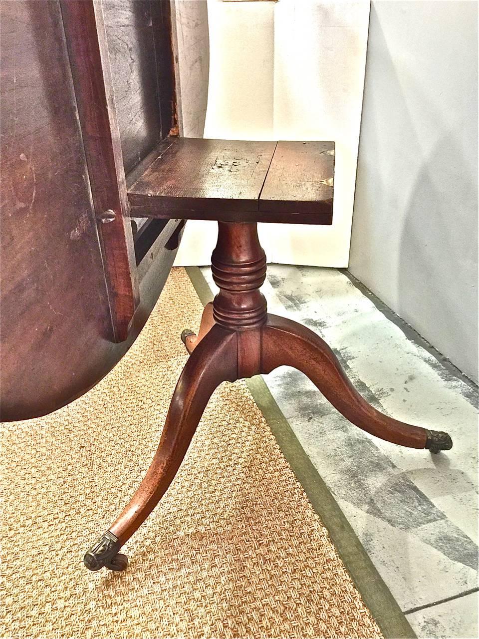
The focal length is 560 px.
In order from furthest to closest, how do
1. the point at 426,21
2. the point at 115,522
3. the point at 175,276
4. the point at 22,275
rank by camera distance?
the point at 175,276 > the point at 426,21 > the point at 115,522 > the point at 22,275

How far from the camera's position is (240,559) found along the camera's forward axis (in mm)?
902

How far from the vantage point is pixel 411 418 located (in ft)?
4.00

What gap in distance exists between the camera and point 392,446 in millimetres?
1147

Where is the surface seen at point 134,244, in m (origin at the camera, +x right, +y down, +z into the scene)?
(-0.16, -0.12, 0.87)

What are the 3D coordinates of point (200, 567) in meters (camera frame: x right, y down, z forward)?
(-0.06, 0.39, 0.89)

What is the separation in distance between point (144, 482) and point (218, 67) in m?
1.24

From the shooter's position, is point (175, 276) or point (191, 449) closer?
point (191, 449)

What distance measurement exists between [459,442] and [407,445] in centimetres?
13

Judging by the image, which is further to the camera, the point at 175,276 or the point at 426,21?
the point at 175,276

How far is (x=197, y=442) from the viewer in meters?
1.16

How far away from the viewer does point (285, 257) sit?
6.27ft

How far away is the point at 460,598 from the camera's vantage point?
852mm

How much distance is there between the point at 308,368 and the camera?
1005mm

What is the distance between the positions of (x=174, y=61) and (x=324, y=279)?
977 mm

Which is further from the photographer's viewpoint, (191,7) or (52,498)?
(191,7)

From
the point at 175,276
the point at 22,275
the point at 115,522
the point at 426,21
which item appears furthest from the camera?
the point at 175,276

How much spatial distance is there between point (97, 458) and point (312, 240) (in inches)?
41.5

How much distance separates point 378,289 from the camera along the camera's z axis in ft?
5.61

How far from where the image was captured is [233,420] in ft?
3.97

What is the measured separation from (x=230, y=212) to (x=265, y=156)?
211 mm

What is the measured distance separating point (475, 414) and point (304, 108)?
1.00 metres

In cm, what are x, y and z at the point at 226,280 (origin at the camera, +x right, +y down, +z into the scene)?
(-2, -6, 91)
